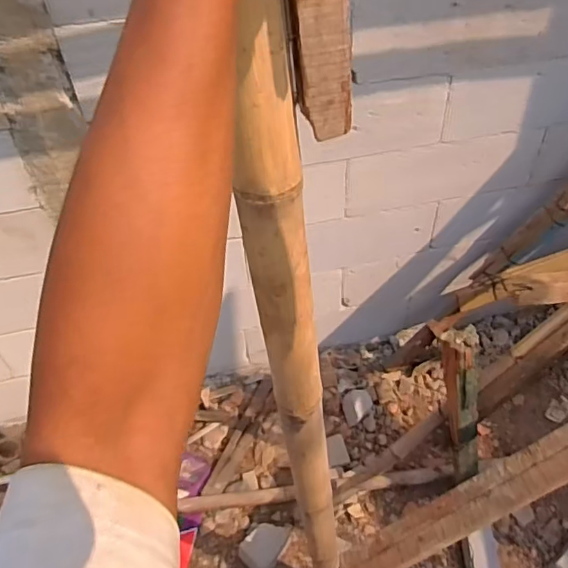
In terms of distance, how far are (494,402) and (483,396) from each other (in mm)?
30

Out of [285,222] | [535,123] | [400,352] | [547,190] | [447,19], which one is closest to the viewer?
[285,222]

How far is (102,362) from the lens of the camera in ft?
0.73

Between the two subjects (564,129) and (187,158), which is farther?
(564,129)

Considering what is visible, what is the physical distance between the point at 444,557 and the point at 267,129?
1.49 m

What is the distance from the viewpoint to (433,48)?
4.046 ft

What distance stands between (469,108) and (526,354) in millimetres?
657

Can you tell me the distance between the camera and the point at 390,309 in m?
1.96

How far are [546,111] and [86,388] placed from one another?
156.6 centimetres

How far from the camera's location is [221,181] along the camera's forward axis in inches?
9.58

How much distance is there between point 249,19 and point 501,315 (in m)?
1.98

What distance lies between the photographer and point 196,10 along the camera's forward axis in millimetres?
218

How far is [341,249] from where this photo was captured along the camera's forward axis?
1652mm

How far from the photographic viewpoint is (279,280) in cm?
48.2

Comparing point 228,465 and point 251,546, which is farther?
point 228,465

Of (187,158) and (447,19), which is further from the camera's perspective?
(447,19)

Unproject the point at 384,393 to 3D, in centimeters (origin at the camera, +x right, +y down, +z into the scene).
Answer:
(36.5, 39.4, 188.0)

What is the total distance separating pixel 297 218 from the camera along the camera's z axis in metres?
0.45

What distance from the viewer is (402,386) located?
1910 millimetres

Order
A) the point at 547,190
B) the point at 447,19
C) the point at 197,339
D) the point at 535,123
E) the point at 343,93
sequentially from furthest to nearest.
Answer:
the point at 547,190 > the point at 535,123 > the point at 447,19 > the point at 343,93 > the point at 197,339

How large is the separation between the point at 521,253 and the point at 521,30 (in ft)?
2.21

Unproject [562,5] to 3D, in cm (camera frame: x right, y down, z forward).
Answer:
(67.0, -67.0, 122.2)

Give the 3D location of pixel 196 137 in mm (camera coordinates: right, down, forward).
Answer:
(-37, -63, 230)
